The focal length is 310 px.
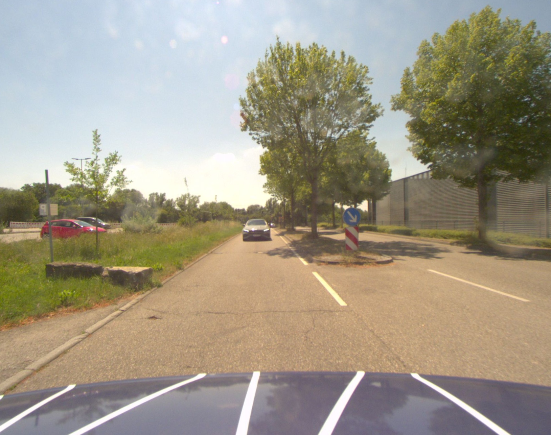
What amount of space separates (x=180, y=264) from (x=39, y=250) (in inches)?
179

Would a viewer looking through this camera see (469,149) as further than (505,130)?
Yes

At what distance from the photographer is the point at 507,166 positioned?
1291cm

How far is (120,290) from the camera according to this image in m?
6.32

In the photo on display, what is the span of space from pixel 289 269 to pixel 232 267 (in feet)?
6.66

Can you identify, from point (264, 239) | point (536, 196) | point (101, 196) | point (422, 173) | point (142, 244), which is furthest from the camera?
point (422, 173)

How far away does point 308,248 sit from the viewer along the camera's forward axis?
13302 millimetres

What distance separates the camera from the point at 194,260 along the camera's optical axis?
1146 centimetres

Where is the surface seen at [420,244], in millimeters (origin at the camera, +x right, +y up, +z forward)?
(6773, -1294, 14932)

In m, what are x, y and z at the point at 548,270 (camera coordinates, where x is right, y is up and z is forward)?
(6.94, -1.35, 8.32)

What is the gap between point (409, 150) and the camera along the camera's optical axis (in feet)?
52.2

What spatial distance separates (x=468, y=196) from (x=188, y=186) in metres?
27.6

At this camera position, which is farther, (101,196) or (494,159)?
(494,159)

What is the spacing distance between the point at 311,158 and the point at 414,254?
22.7 feet

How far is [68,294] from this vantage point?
18.9 ft

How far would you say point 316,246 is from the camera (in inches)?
541

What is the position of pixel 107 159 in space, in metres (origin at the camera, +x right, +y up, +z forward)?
(-6.32, 2.17, 11.15)

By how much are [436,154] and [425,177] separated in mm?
26281

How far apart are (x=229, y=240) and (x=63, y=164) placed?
39.4 feet

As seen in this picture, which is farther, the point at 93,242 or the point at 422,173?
the point at 422,173

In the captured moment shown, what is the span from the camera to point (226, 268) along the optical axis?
10.1 meters

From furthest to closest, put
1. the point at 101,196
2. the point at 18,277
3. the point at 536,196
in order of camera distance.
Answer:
the point at 536,196
the point at 101,196
the point at 18,277

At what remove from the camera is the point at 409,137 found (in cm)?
1573
